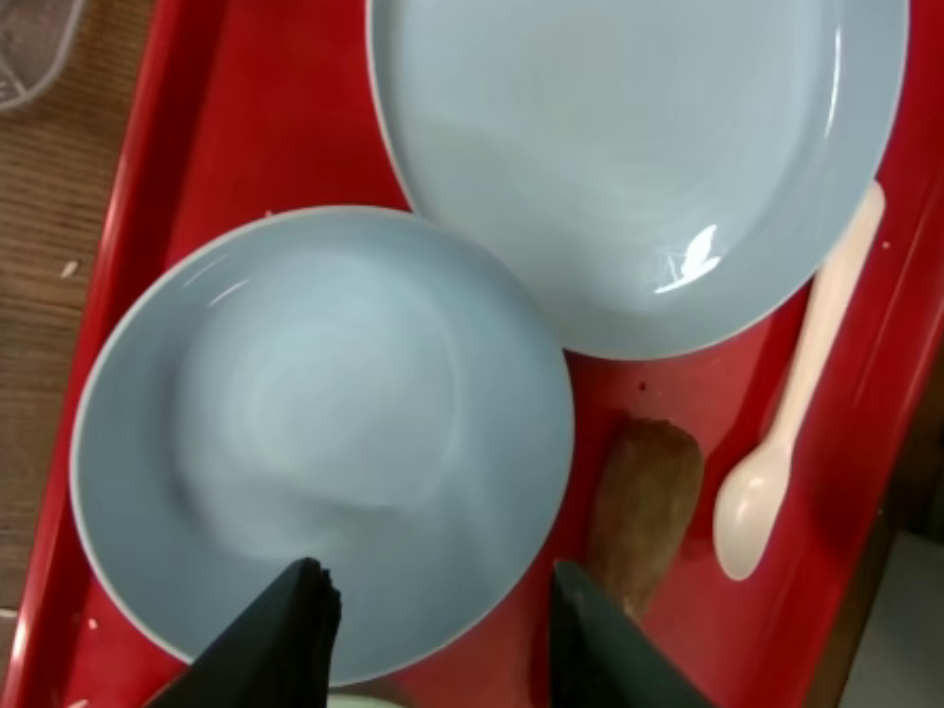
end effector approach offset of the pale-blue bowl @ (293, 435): 4.0 in.
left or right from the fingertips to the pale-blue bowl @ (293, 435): Left.
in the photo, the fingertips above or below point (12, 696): Above.
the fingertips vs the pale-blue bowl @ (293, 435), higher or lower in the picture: Lower.
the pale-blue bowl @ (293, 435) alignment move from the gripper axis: Left by 1.7 in; down by 1.5 in.
